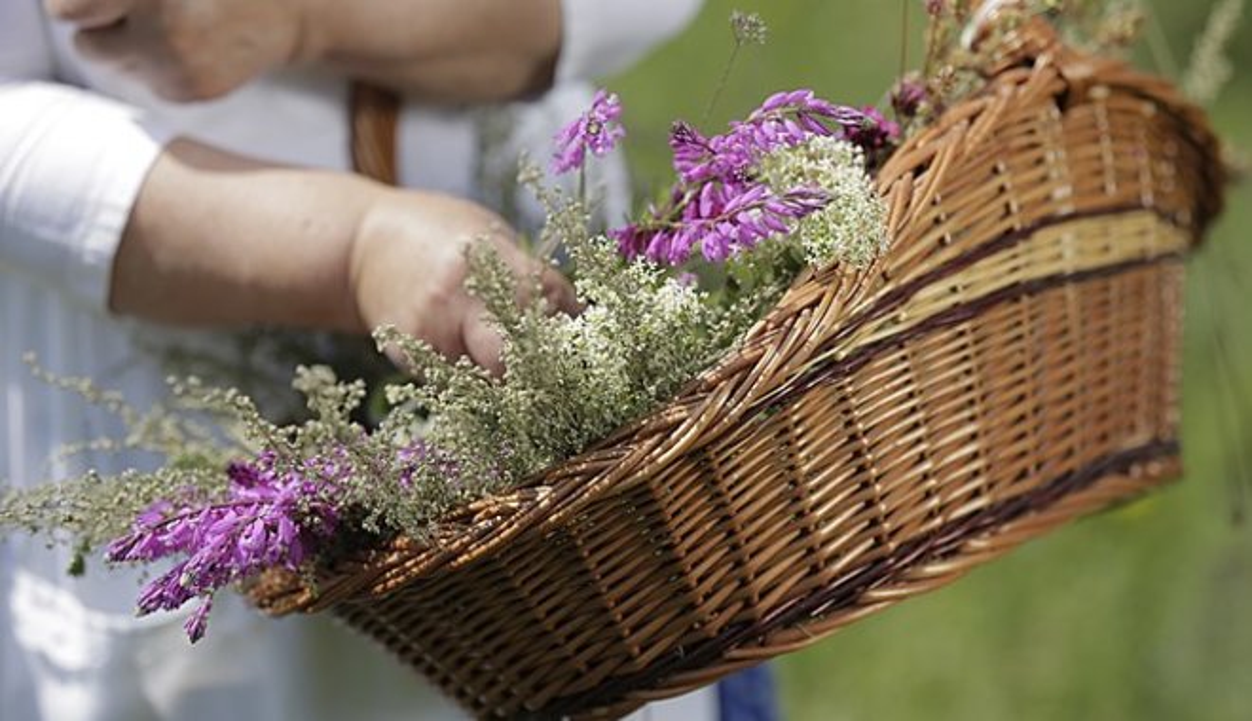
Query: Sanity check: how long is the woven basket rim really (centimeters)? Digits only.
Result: 42
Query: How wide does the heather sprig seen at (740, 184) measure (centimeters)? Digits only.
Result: 6
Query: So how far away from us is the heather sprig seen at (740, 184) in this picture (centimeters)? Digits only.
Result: 129
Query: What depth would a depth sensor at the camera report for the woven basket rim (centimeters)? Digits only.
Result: 127
